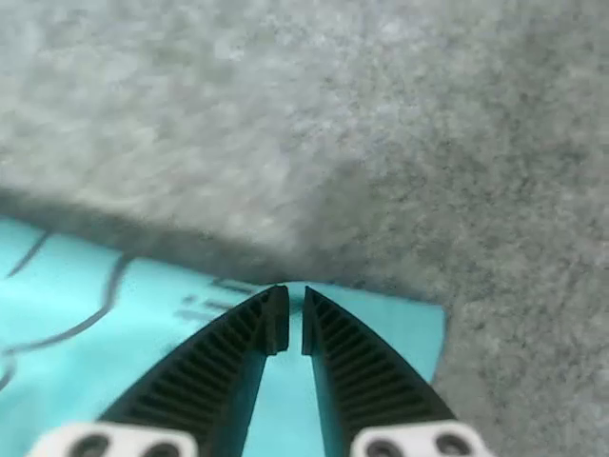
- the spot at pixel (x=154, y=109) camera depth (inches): 5
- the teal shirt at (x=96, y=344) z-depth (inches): 5
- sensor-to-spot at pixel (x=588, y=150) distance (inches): 5
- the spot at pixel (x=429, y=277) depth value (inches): 5
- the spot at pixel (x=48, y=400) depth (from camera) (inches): 5
